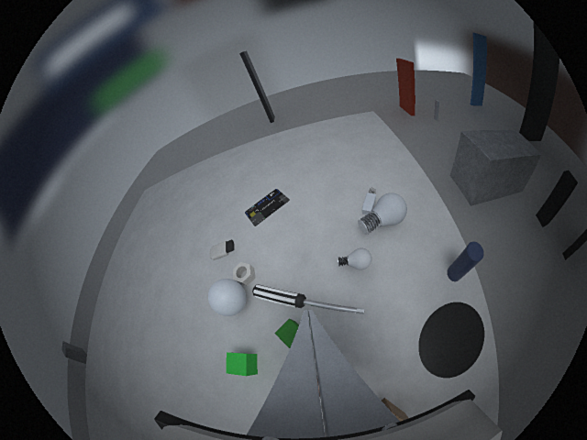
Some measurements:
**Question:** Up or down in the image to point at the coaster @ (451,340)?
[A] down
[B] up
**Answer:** [A]

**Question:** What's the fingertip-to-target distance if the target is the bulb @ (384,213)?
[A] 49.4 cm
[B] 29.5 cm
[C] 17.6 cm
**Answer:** [C]

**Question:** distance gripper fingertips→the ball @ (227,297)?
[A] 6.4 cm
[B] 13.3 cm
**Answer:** [B]

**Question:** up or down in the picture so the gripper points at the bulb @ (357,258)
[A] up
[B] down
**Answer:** [A]

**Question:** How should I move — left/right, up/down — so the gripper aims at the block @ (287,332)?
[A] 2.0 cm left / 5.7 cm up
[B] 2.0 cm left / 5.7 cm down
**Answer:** [B]

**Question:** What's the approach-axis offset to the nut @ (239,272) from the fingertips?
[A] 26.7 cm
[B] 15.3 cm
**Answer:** [B]

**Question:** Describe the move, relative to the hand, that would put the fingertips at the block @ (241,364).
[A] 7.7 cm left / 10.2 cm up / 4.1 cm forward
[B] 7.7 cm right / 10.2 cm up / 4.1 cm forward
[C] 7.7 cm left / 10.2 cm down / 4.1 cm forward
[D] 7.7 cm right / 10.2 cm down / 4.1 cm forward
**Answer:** [C]

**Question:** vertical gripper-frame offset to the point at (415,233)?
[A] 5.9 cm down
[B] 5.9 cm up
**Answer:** [B]

